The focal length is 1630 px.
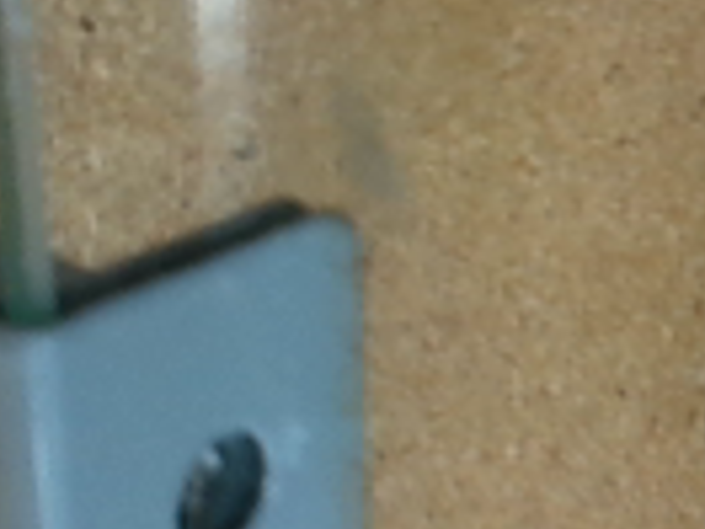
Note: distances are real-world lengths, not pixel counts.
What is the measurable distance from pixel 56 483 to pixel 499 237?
0.406 ft

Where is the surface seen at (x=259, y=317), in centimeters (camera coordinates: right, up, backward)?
(-0.5, -0.3, -8.9)

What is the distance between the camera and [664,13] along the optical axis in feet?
0.693

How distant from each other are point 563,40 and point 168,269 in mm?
122

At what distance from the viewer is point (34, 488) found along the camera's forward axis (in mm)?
82

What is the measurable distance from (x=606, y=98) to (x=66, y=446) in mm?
138

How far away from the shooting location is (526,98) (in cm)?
19.7

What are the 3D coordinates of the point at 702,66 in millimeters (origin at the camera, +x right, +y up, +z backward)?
(48, 27, -220)

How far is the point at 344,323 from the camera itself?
0.094 m

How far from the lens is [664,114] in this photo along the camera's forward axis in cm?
21.7

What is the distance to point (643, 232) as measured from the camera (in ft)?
0.725

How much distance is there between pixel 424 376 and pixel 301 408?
4.18 inches

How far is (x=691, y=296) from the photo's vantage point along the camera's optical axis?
9.17 inches

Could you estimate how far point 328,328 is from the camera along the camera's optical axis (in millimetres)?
93

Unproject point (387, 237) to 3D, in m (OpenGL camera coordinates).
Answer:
(0.004, 0.003, -0.187)

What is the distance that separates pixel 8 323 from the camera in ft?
0.267
